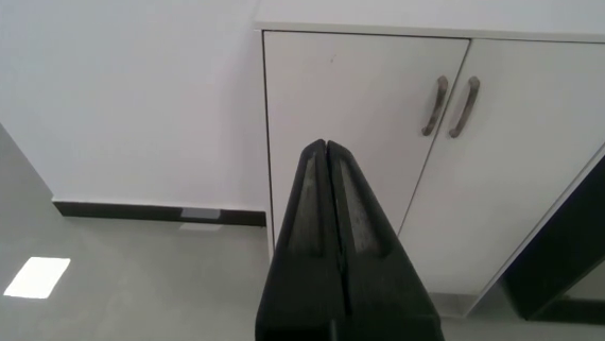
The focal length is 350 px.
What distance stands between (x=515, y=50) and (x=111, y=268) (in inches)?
41.12

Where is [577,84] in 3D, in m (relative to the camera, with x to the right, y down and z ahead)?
(0.373, -0.116, 0.469)

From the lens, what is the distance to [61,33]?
2.151 ft

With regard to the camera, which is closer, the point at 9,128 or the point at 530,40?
the point at 530,40

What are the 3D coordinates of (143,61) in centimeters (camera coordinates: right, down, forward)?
(-31.9, -22.0, 68.9)

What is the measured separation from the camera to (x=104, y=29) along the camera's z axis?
644mm

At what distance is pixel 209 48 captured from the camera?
66.5 cm

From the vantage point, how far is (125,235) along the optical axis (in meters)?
1.018

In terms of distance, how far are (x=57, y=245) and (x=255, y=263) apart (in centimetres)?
57.9

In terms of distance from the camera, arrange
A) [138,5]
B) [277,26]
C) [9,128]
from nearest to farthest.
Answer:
[277,26]
[138,5]
[9,128]

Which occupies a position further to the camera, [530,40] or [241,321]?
[241,321]

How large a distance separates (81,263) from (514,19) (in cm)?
113.1

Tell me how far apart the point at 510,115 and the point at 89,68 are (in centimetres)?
78.1

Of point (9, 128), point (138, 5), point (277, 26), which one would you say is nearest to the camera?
point (277, 26)

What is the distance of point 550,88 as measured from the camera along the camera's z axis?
47.5cm

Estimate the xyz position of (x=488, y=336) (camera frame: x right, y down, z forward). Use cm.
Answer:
(47.7, 42.4, 89.1)

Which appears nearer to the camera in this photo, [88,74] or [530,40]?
[530,40]

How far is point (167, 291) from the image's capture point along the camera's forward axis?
92.4 centimetres

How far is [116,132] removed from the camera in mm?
826

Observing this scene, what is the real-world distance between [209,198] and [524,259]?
33.94 inches

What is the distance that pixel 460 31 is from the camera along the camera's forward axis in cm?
42.6

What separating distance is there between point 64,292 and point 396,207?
0.890 meters

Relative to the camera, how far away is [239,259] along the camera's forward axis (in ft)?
3.228
